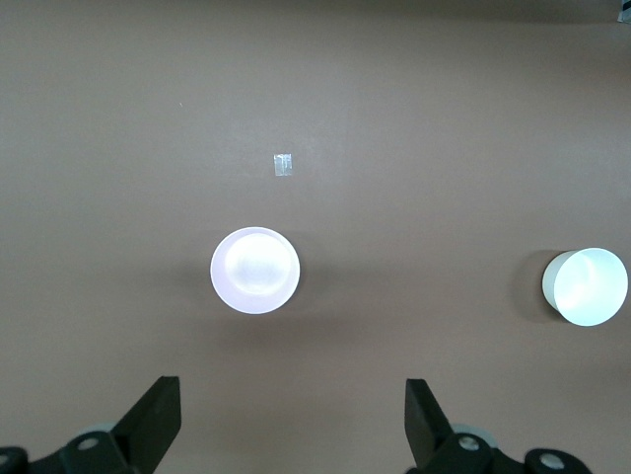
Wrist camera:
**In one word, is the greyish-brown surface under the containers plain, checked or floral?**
Plain

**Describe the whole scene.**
Two pale, round, open containers sit apart on a greyish-brown surface, one with a faint lavender tint and the other with a faint aqua tint. A small piece of shiny tape is stuck to the surface above the lavender one. Two black gripper fingers reach in from the bottom of the view.

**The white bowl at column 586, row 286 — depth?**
Roughly 608 mm

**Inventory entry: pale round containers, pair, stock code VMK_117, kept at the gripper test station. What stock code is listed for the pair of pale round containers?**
VMK_117

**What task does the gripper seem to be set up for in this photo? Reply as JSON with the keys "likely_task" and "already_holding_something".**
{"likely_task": "picking up or moving one of the round containers", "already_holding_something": false}

